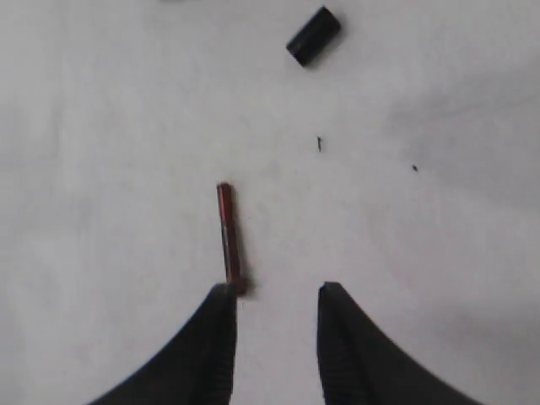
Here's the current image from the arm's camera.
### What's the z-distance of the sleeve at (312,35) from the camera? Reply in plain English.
From where the picture was taken, the sleeve at (312,35) is about 245 mm away.

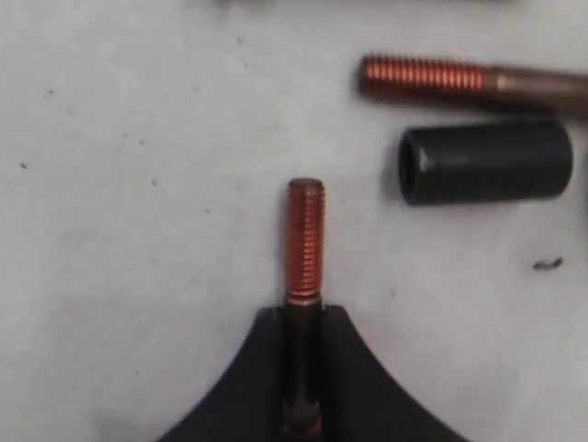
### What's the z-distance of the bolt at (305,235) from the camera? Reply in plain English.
From where the picture was taken, the bolt at (305,235) is about 106 mm away.

